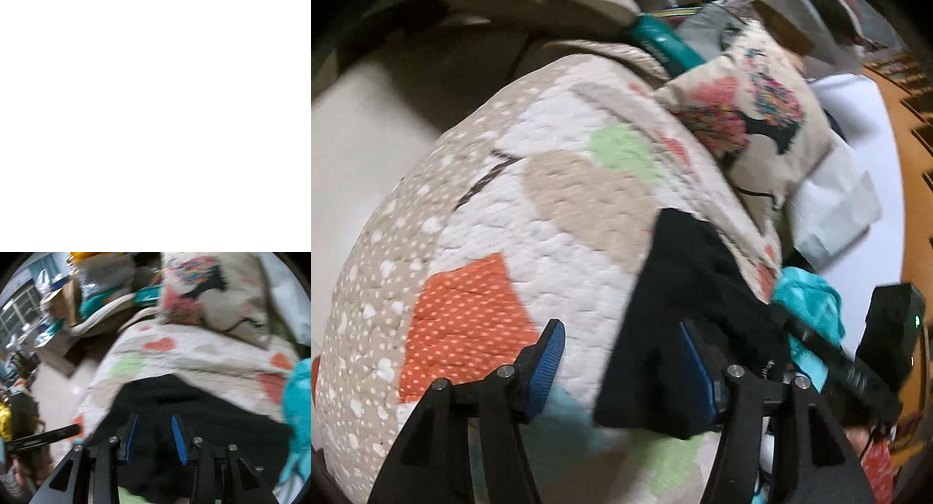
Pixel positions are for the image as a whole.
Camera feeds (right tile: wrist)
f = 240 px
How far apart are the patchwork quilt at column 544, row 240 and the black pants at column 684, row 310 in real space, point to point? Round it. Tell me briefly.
About 0.12 m, straight-line.
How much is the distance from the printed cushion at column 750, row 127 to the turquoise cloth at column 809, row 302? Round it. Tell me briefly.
Around 0.37 m.
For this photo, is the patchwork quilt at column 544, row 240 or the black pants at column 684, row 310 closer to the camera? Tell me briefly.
The patchwork quilt, it seems.
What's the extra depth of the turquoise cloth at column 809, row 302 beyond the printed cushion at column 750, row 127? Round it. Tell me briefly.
By about 0.06 m.
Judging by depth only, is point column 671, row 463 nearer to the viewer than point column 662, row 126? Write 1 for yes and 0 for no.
1
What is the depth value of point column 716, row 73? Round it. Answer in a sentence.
That's 0.30 m.
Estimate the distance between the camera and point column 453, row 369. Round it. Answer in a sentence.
I'd say 0.09 m.
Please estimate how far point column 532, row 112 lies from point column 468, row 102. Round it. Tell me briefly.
About 0.55 m, straight-line.
